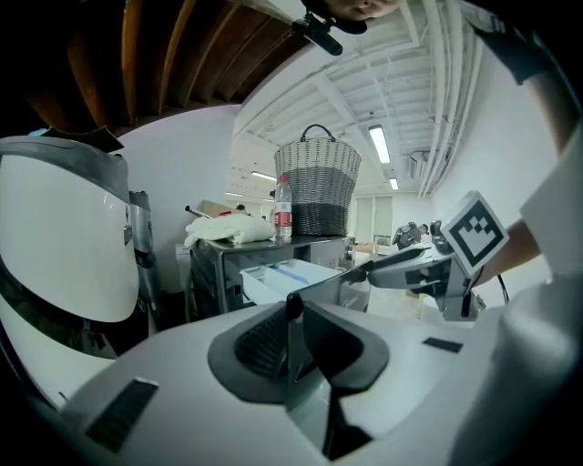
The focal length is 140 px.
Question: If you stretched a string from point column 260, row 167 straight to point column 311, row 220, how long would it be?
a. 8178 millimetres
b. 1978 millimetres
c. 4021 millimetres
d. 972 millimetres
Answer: c. 4021 millimetres

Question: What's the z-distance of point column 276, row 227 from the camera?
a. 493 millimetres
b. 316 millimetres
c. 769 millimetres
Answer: a. 493 millimetres

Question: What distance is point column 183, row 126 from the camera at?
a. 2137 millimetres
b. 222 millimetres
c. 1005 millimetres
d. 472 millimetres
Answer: c. 1005 millimetres

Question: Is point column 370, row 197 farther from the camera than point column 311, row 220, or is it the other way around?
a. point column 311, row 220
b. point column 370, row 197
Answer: b. point column 370, row 197

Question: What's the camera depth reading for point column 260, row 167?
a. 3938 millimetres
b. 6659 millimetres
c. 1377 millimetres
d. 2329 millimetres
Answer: a. 3938 millimetres

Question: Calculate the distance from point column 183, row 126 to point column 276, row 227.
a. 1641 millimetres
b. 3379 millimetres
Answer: a. 1641 millimetres

